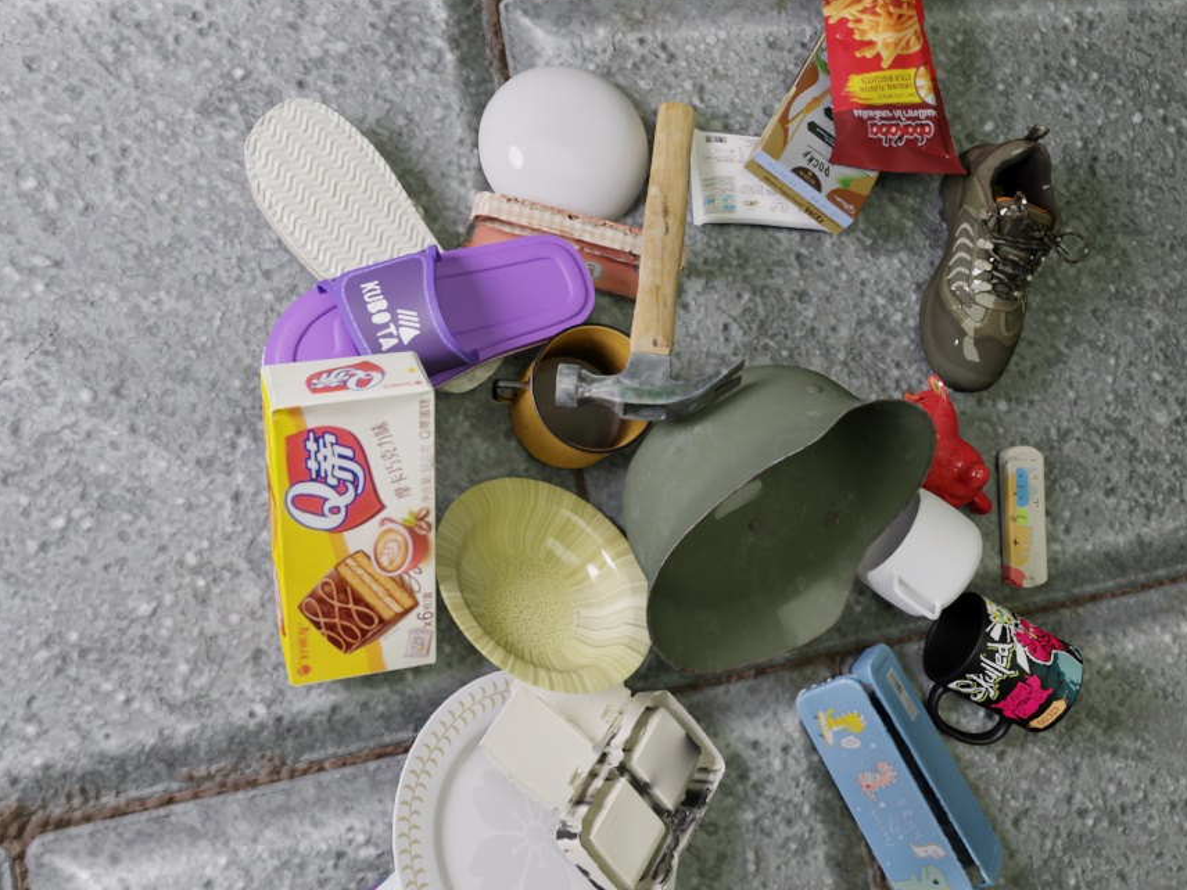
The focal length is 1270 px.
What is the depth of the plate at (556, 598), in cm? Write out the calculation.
Edge pixels: (436, 582), (647, 584)
Physical span across the line of sight ≈ 16.0 cm
Span in pixels = √((647 - 436)² + (584 - 582)²) = 211 px
Distance from the camera = focal length · physical span / span in pixels = 1270 · 16.0 / 211 = 96.3 cm
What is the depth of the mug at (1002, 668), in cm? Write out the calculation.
Edge pixels: (922, 667), (1082, 667)
Physical span across the line of sight ≈ 13.4 cm
Span in pixels = 1082 - 922 = 160 px
Distance from the camera = focal length · physical span / span in pixels = 1270 · 13.4 / 160 = 106.4 cm
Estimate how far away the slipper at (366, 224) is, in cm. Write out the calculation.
Edge pixels: (266, 111), (474, 388)
Physical span across the line of sight ≈ 27.2 cm
Span in pixels = √((474 - 266)² + (388 - 111)²) = 346 px
Distance from the camera = focal length · physical span / span in pixels = 1270 · 27.2 / 346 = 99.8 cm
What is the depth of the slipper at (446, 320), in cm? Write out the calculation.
Edge pixels: (262, 364), (586, 269)
Physical span across the line of sight ≈ 24.8 cm
Span in pixels = √((586 - 262)² + (364 - 269)²) = 338 px
Distance from the camera = focal length · physical span / span in pixels = 1270 · 24.8 / 338 = 93.2 cm
